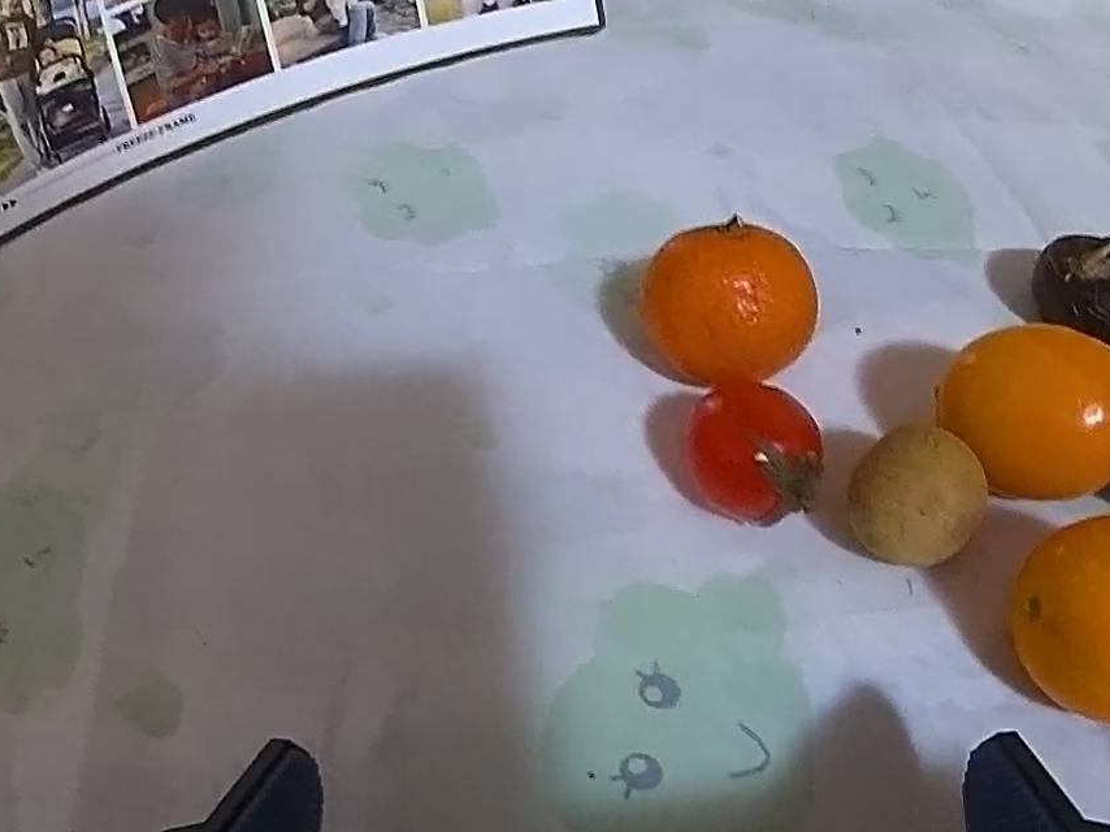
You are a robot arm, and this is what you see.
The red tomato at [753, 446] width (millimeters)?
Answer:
25
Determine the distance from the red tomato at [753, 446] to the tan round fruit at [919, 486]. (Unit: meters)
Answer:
0.031
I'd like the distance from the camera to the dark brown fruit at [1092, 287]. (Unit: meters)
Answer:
0.179
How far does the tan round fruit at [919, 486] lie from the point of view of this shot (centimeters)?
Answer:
13.7
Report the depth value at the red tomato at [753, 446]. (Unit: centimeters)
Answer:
14.3
